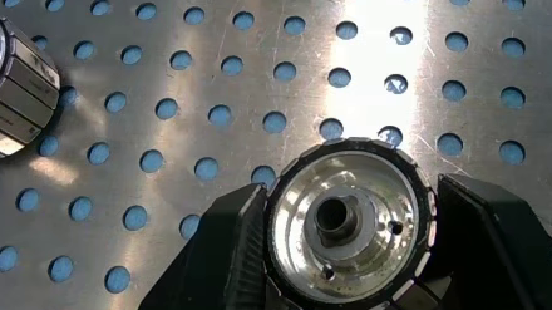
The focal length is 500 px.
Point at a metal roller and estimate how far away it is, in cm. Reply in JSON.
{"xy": [351, 216], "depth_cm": 9.2}
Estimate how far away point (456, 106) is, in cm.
13.0
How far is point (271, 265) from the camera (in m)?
0.10
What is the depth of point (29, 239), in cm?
12.9
